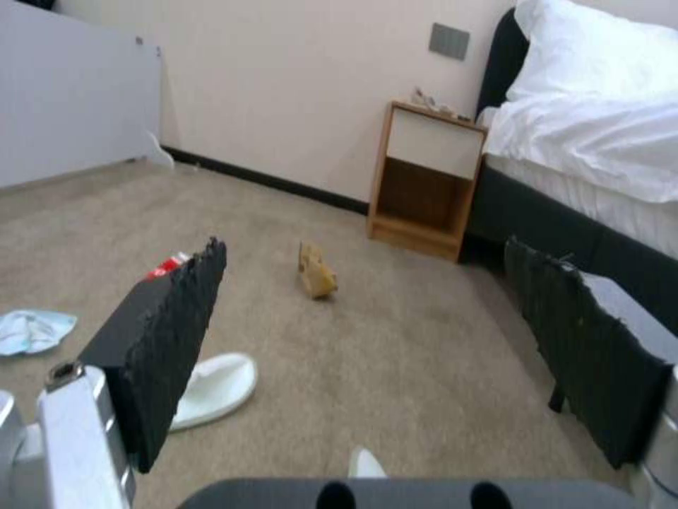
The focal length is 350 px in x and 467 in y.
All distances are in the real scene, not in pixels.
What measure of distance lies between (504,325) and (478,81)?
0.956 meters

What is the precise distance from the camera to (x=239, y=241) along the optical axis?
46.13 inches

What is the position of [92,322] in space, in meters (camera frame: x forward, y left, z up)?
(0.678, 0.493, -0.098)

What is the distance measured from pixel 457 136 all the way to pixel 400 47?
18.88 inches

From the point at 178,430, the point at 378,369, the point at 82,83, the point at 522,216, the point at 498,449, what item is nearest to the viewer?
the point at 178,430

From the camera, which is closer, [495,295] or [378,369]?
[378,369]

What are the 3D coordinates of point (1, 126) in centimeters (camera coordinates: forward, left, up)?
(99.8, 98.5, 28.3)

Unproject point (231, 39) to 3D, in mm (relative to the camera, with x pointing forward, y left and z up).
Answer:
(1652, 526, 784)

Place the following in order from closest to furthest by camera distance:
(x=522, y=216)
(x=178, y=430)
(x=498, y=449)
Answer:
(x=178, y=430) < (x=498, y=449) < (x=522, y=216)

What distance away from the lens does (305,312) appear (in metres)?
0.895

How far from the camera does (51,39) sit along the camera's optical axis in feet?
3.635

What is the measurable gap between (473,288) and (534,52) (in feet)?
2.565

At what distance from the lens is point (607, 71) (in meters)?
1.315

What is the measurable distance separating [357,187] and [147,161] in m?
1.031

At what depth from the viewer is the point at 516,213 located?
111.0 centimetres

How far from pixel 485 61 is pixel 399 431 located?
1.453 meters

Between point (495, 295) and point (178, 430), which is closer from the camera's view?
point (178, 430)

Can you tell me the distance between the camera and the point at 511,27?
145.9cm

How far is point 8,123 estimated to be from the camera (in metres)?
1.014

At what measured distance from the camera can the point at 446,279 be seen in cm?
130.0

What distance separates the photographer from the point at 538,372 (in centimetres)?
90.9

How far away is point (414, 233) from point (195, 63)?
4.057ft

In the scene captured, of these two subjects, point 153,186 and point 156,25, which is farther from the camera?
point 156,25
